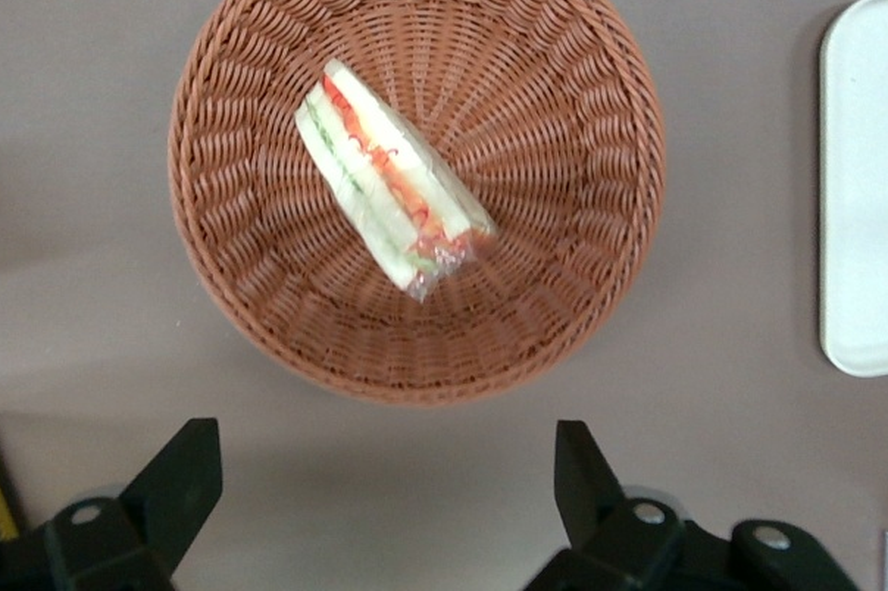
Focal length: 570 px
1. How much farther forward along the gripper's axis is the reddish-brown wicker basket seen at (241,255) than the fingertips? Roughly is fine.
Approx. 0.21 m.
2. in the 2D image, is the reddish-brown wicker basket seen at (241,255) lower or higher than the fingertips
Higher.
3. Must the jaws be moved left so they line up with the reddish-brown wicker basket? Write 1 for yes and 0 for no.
1
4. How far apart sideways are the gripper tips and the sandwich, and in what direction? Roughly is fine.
Left 0.01 m.
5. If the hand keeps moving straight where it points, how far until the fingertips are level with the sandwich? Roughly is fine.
Approx. 0.14 m.
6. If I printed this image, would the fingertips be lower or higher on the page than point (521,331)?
Lower.
